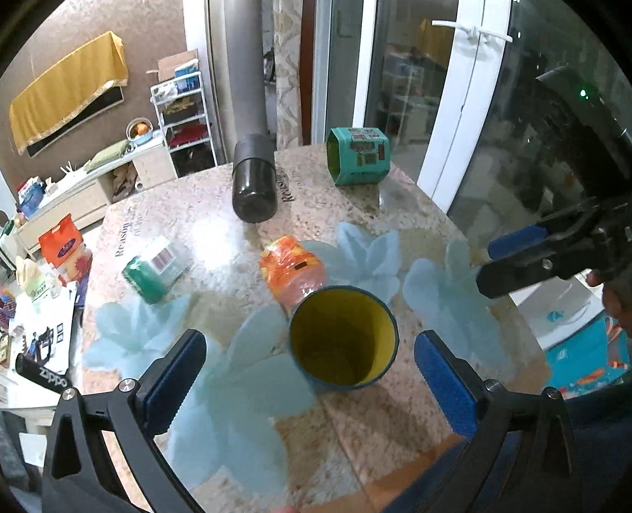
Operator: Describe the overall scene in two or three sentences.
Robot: A speckled, flower-decorated table holds an open cup with a yellow inside, an orange and pink wrapped item, a dark cylindrical container and two green and white packages. Black gripper jaws with blue pads reach in from the bottom of the view. Behind the table are a cluttered counter, a white shelf rack, a yellow cloth hanging on the wall and glass doors.
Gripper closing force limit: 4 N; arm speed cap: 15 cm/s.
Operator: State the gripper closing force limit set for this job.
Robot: 4 N
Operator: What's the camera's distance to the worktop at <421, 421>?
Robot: From the lens, the worktop at <421, 421> is about 21.1 cm away.
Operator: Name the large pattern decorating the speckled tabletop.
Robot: Pale blue flowers
